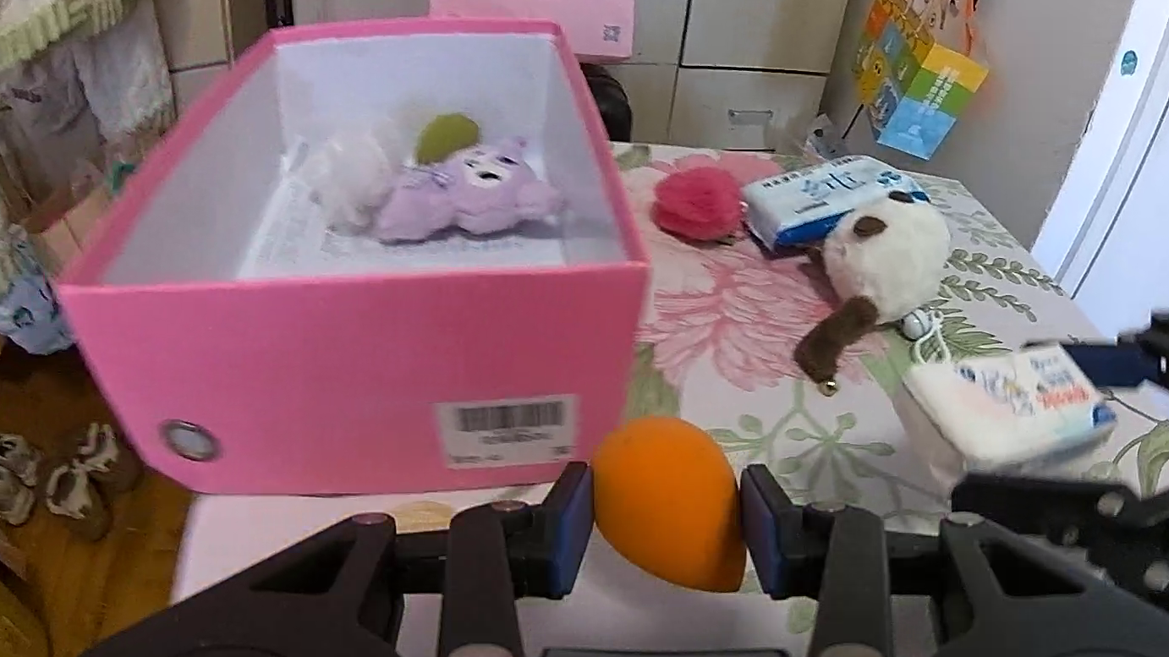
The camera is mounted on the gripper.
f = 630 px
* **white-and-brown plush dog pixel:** 887,265
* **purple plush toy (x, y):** 469,194
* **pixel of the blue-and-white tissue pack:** 828,202
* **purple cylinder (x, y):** Purple cylinder not visible.
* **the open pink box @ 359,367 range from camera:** 7.2 inches.
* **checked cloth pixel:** No checked cloth visible.
